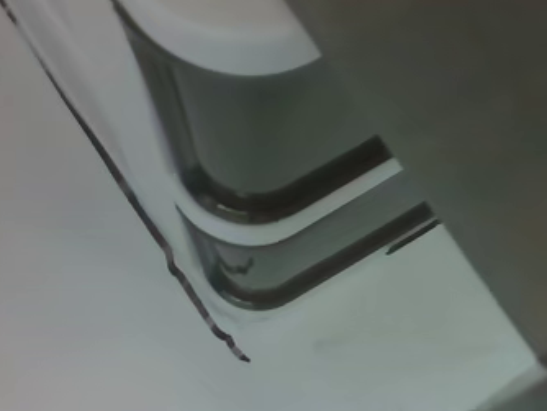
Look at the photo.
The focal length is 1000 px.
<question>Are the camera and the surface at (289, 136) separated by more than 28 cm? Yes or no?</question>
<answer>No</answer>
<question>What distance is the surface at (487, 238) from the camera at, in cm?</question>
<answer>Around 10.7 cm</answer>
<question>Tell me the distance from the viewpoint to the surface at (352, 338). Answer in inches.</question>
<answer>Around 12.5 in</answer>
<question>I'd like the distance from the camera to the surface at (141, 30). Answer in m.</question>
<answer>Around 0.141 m</answer>
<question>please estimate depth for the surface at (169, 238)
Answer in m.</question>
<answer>Around 0.313 m</answer>
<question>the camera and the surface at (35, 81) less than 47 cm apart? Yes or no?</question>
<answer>Yes</answer>
